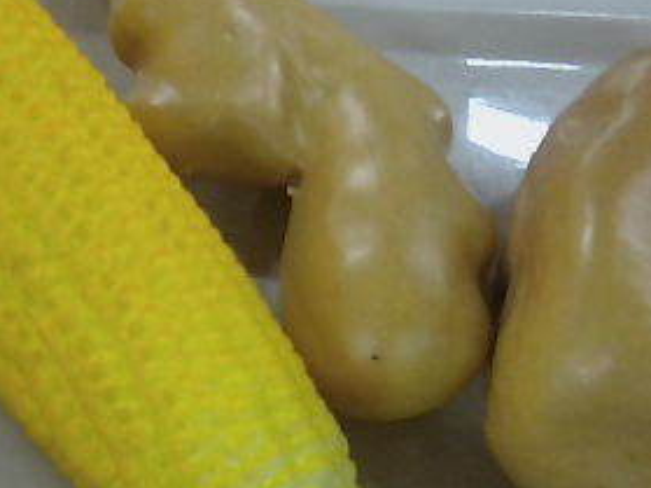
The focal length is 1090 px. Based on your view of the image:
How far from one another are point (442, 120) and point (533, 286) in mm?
48

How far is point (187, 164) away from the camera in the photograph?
0.21 meters

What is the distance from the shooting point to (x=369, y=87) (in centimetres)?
20.9

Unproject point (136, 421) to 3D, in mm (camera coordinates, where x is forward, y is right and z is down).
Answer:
(167, -29, 28)

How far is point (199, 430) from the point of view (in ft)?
0.55

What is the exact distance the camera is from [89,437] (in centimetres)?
17.1

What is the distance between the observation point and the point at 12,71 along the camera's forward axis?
0.18 m

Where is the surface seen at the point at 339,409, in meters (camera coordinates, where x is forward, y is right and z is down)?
(0.201, 0.002, 0.030)

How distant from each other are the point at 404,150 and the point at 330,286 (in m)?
0.03

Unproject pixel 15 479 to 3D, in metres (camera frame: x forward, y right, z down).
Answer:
(0.198, -0.058, 0.044)

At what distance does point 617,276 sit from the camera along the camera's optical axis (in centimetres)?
17.1

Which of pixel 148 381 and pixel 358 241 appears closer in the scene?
pixel 148 381

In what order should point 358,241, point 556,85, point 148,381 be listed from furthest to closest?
point 556,85
point 358,241
point 148,381

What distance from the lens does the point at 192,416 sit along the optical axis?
16.7 centimetres

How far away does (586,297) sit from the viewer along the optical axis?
0.564 ft

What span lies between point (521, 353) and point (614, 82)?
0.176 feet

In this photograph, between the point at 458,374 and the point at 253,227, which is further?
the point at 253,227

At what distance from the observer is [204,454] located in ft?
0.54

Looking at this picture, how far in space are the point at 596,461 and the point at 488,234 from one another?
0.171 ft

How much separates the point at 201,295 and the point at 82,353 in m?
0.02

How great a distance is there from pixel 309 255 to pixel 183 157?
0.03 metres

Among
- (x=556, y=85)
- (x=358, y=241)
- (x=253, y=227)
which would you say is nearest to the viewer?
(x=358, y=241)
